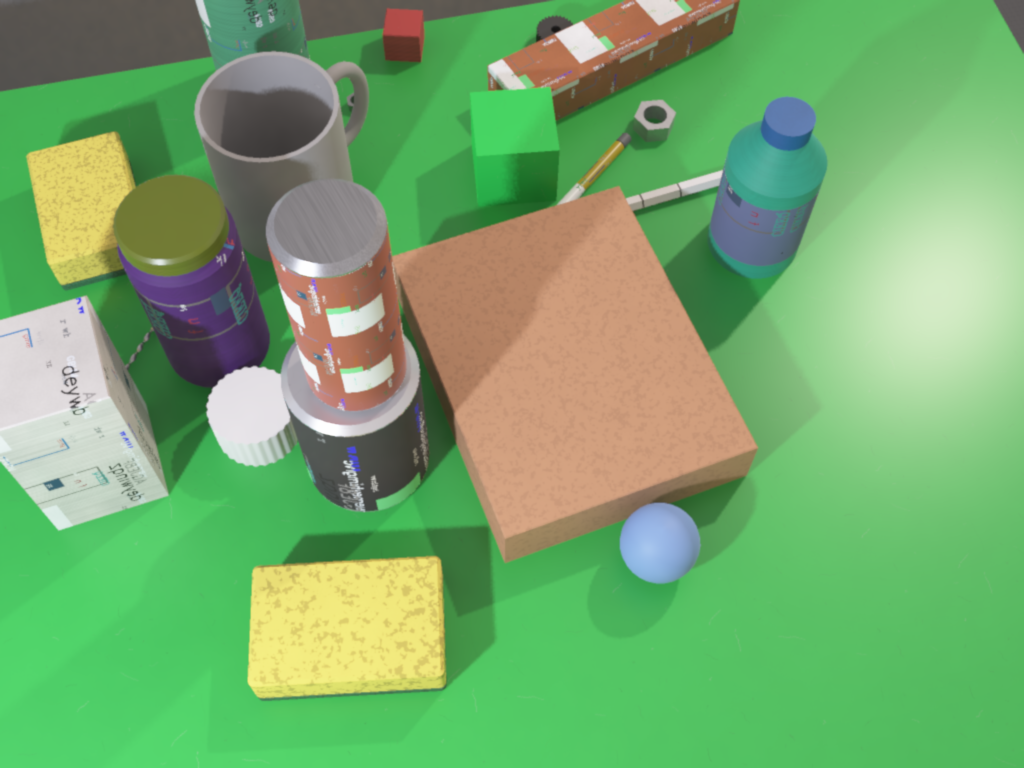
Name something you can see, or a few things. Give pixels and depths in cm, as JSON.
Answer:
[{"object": "mug", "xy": [275, 124], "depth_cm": 82.5}, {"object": "can", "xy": [339, 291], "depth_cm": 54.2}]

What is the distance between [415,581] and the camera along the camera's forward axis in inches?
26.85

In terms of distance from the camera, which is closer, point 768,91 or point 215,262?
point 215,262

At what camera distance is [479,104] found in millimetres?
819

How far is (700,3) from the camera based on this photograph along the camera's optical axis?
35.07 inches

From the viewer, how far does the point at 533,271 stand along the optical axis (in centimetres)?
77.2

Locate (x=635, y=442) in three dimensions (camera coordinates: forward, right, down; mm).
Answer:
(716, 72, 34)

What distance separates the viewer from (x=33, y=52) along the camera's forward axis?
121.5 centimetres

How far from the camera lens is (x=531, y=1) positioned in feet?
4.29

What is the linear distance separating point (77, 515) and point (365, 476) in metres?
0.18

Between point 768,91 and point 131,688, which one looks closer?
point 131,688

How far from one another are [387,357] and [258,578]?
160 mm

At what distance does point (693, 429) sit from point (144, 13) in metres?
0.77

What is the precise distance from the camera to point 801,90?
897 millimetres

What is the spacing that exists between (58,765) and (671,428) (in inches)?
15.19

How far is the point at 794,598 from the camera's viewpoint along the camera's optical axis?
2.340 ft

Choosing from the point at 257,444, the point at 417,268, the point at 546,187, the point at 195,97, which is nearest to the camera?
the point at 257,444

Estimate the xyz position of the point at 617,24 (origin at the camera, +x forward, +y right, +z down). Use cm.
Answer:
(88.0, 7.5, -25.6)
